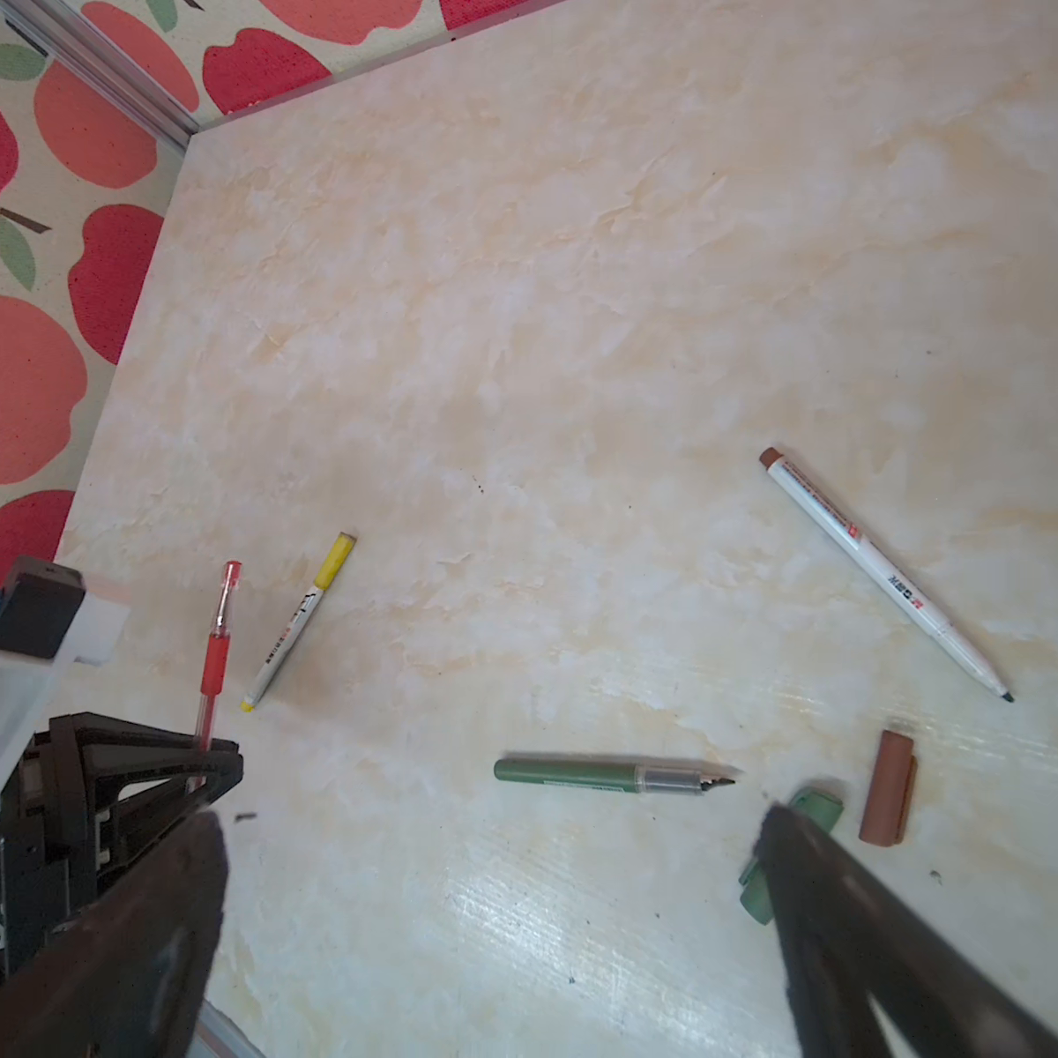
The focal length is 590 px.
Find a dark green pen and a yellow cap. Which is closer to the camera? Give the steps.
Dark green pen: at (516, 769), depth ≈ 31.7 cm
Yellow cap: at (346, 541), depth ≈ 41.6 cm
Depths: 31.7 < 41.6
Closer to the camera: dark green pen
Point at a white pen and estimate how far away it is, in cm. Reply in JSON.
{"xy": [934, 622], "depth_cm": 24.2}
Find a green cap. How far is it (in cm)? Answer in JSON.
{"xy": [810, 795], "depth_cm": 24.9}
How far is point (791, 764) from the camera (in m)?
0.263
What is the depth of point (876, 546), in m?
0.266
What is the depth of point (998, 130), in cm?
28.1
